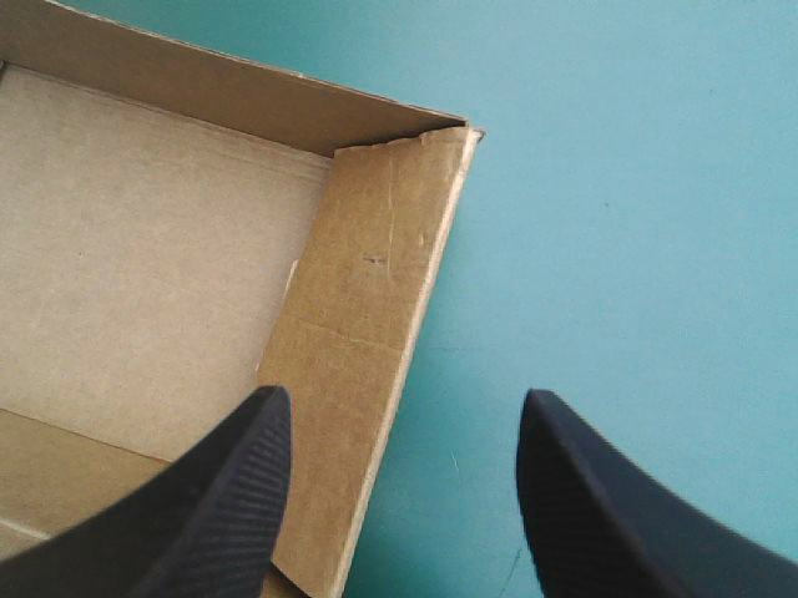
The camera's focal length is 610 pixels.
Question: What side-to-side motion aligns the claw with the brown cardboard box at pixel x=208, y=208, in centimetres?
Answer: Left: 9.9 centimetres.

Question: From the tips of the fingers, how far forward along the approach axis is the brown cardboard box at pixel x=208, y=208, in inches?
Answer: 8.1 inches.

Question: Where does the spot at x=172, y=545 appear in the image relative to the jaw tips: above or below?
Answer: Below.

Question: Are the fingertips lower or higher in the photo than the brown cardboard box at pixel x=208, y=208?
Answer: Lower.

